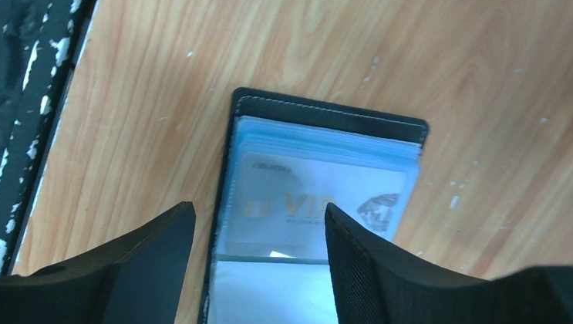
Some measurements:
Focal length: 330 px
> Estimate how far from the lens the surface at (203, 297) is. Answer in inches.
7.0 in or so.
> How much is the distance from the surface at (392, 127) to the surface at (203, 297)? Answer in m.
Looks like 0.133 m.
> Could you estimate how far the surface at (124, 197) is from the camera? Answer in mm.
Its depth is about 150 mm.
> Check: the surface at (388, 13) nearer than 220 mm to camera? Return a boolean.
True
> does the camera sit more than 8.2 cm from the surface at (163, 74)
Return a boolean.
True
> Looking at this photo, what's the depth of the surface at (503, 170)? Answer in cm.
20.9 cm, roughly.
